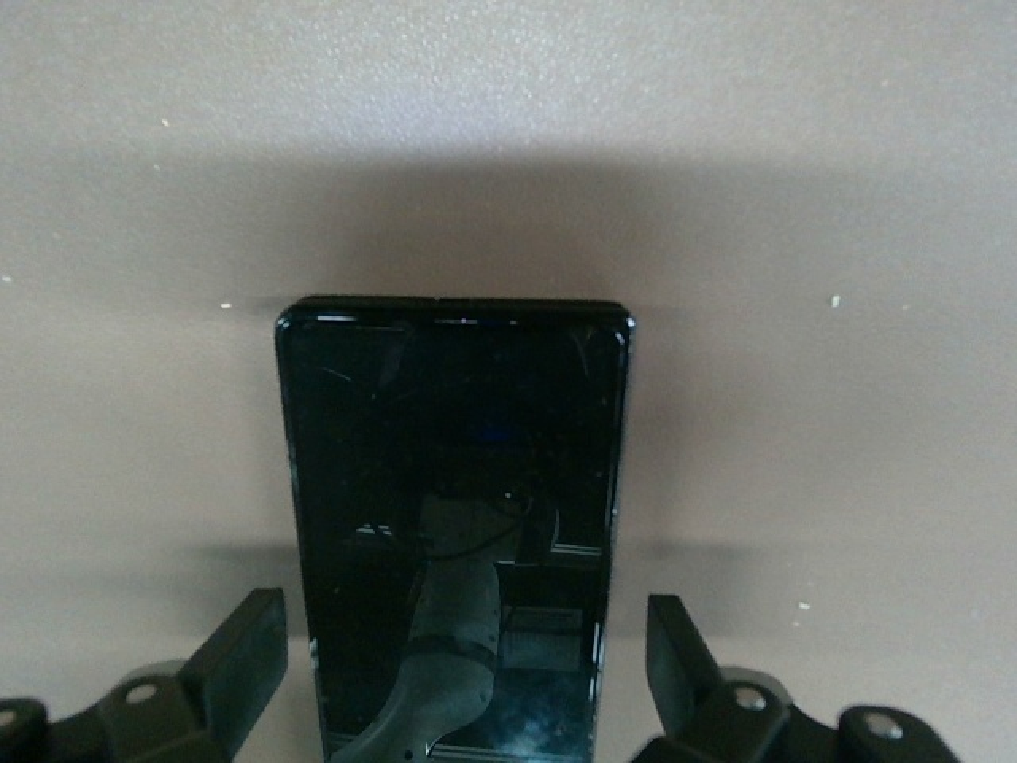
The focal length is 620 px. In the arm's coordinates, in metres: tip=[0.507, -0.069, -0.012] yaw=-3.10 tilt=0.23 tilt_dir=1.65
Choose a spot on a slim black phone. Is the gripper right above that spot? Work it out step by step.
Slim black phone: pixel (453, 425)
Going straight down, the gripper lands at: (472, 607)
Offset right in the image ≈ 0.000 m
Offset up in the image ≈ 0.061 m
Image right, in the arm's axes = (cos(yaw), sin(yaw)) = (cos(-3.10), sin(-3.10)) = (-0.999, -0.042)
Image up, in the arm's axes = (-sin(yaw), cos(yaw)) = (0.042, -0.999)
Move = offset right × image right + offset up × image up = 0.000 × (-0.999, -0.042) + 0.061 × (0.042, -0.999) = (0.003, -0.061) m
Goal = tip + move = (0.507, -0.069) + (0.003, -0.061) = (0.510, -0.130) m
Length of the move = √(0.003² + (-0.061)²) = 0.061 m
Lined up (within 0.02 m)? 0.061 ≥ 0.02, so no
